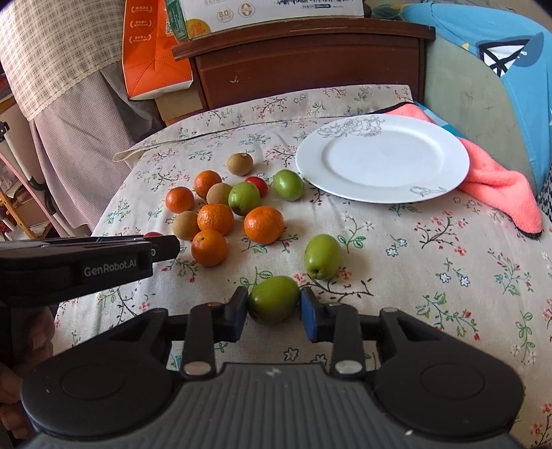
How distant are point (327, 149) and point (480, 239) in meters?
0.20

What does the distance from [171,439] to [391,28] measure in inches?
21.31

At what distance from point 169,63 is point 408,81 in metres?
0.51

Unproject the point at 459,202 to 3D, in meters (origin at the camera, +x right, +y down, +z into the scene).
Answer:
(0.193, -0.031, 0.212)

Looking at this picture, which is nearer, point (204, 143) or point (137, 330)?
point (137, 330)

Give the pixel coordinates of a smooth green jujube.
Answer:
(273, 299)

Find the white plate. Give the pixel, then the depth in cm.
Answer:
[383, 192], 21.5 cm

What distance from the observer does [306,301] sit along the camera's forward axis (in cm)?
11.7

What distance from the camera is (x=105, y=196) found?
56.6 centimetres

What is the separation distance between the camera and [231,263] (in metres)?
0.21

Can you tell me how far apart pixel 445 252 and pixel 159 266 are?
0.818ft

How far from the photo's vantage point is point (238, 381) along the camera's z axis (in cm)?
5.3

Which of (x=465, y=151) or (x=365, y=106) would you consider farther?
(x=365, y=106)

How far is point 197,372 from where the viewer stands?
0.182 feet

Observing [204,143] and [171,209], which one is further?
[204,143]

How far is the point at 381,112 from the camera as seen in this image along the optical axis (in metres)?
0.33

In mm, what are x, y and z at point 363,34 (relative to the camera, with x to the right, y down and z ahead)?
(163, -353, 336)

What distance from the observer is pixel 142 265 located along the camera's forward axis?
0.11m

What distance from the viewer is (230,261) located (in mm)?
207
